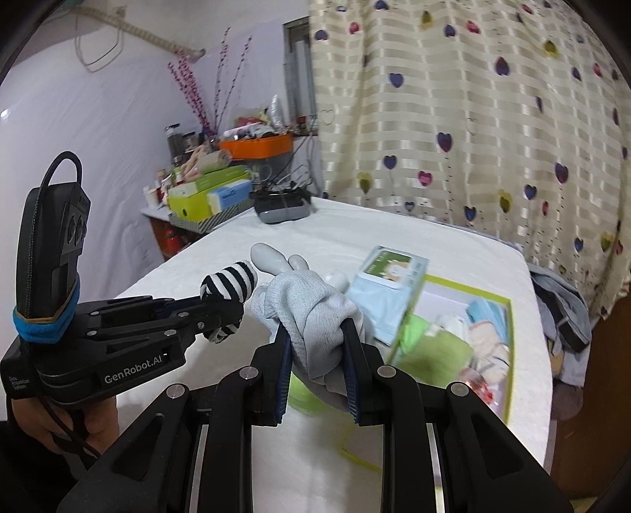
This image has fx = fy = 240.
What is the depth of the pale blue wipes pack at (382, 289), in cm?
30.4
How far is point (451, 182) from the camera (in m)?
0.651
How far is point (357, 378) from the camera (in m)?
0.076
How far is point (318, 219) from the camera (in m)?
0.614
